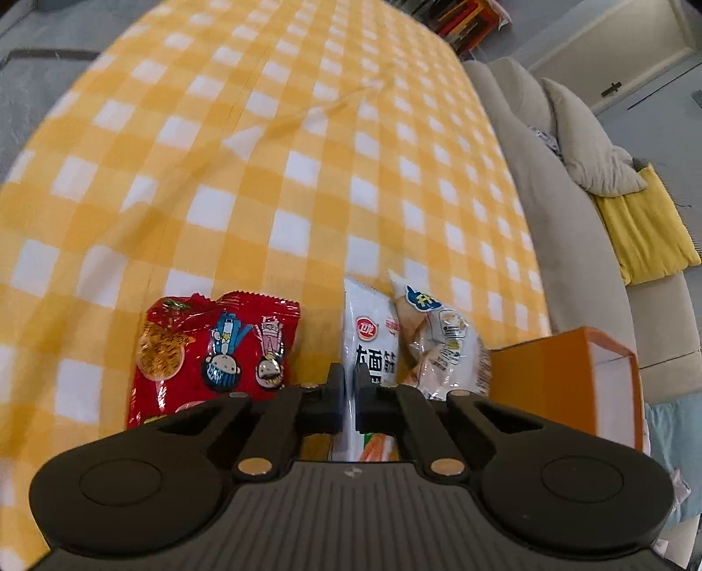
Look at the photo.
Find a pale crinkled bag. Give the pixel, then the depth in m.
x=442, y=342, 0.203 meters

Tell me the distance between the spot at x=438, y=296 and the beige sofa at x=549, y=211.
approximately 0.539 meters

closer one? the red snack packet / the spot at x=492, y=396
the red snack packet

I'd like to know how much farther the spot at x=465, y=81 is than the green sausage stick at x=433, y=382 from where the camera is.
I'd need a view that shows the green sausage stick, and this one doesn't.

